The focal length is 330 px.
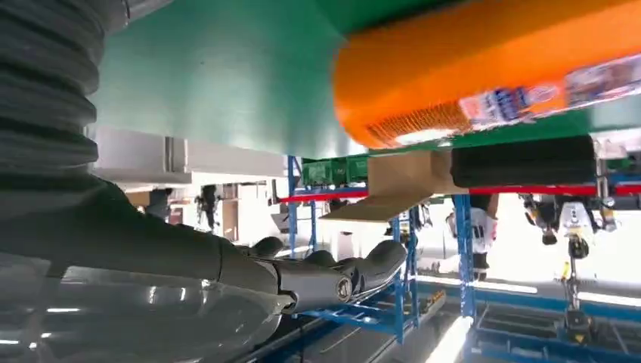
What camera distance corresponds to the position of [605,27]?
131 millimetres

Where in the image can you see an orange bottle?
(484,68)

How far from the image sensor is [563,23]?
0.444ft
